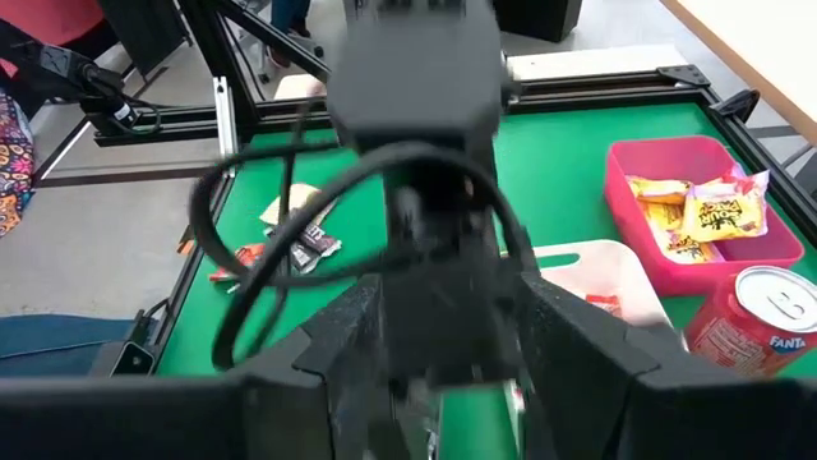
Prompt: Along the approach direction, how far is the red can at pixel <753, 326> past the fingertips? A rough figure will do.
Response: 0.15m

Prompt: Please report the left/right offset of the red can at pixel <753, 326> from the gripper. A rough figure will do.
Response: 0.23m to the right

